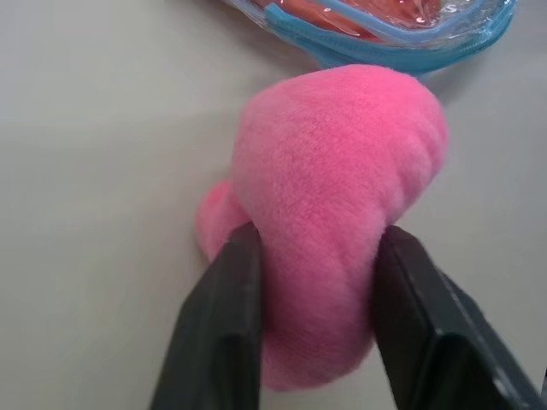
Operator: Could you estimate how far pixel (340,339) is from the camera? In millimetres, please. Return JSON.
Robot: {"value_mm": 76}
Operator: does pixel (305,101) exceed 150mm in distance from the camera
Return JSON.
Robot: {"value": false}
Operator: How far is pixel (353,213) from me, looking through this camera? In millimetres, please. Return JSON.
Robot: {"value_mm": 72}
